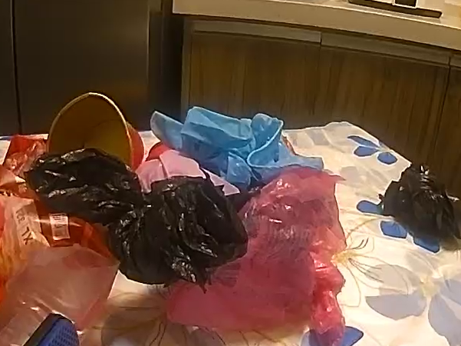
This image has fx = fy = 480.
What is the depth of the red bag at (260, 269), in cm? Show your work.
True size ≈ 9.4 cm
Opposite edges: (252, 329), (274, 178)
Size in pixels = √((274 - 252)² + (329 - 178)²) = 153 px
Distance = focal length · true size / size in pixels = 480 · 9.4 / 153 = 29.5 cm
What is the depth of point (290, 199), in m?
0.28
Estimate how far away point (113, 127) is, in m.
0.30
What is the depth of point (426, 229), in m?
0.43
